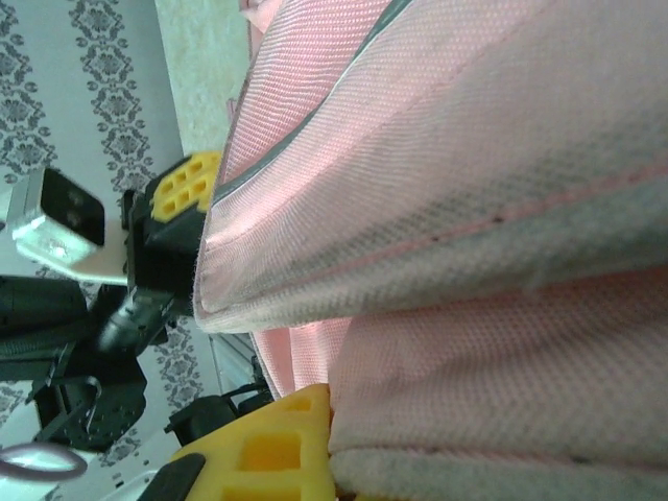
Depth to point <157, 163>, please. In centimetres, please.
Point <157, 163> sits about 68.6 centimetres away.
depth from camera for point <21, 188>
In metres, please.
0.220 metres or so.
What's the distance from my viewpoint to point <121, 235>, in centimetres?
It's 26.2 centimetres away.
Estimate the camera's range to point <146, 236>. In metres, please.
Close to 0.254 metres.
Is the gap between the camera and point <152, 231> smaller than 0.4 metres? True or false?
True
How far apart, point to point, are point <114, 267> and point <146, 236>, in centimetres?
That's roughly 2.7 centimetres.
